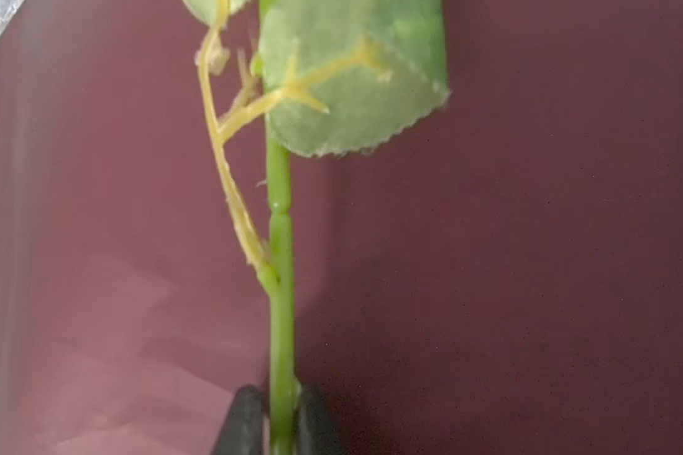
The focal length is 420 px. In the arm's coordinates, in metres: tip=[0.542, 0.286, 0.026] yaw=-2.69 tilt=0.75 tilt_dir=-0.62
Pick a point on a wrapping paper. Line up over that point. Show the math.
Wrapping paper: at (595, 292)
Going straight down, the gripper lands at: (285, 408)
Gap right in the image ≈ 0.063 m
Gap up in the image ≈ 0.027 m
Image right, in the arm's axes = (cos(yaw), sin(yaw)) = (cos(-2.69), sin(-2.69)) = (-0.900, -0.436)
Image up, in the arm's axes = (-sin(yaw), cos(yaw)) = (0.436, -0.900)
Move = gap right · image right + gap up · image up = 0.063 · (-0.900, -0.436) + 0.027 · (0.436, -0.900) = (-0.045, -0.052) m
New position = tip + move = (0.542, 0.286) + (-0.045, -0.052) = (0.497, 0.234) m
Distance to move = √((-0.045)² + (-0.052)²) = 0.069 m
Already lined up (within 0.02 m)? 0.069 ≥ 0.02, so no
